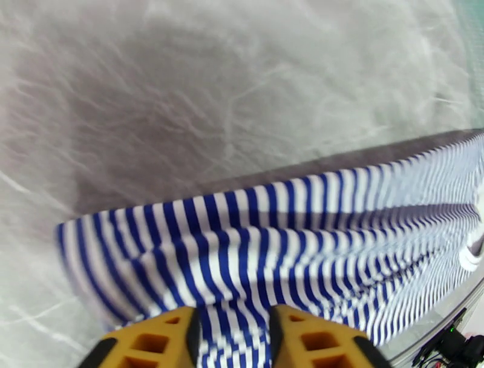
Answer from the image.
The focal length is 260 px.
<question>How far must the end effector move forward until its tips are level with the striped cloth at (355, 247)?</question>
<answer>4.6 centimetres</answer>
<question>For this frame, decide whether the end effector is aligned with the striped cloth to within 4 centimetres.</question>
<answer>no</answer>
